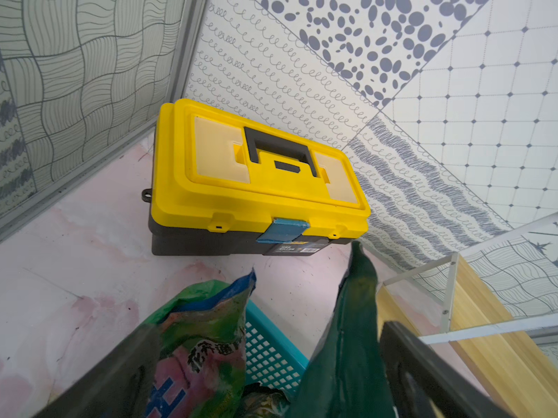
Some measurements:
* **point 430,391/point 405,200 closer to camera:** point 430,391
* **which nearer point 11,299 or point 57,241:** point 11,299
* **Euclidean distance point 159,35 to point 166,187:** 13 inches
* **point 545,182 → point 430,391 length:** 25 inches
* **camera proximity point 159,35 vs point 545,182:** point 159,35
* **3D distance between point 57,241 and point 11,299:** 3 inches
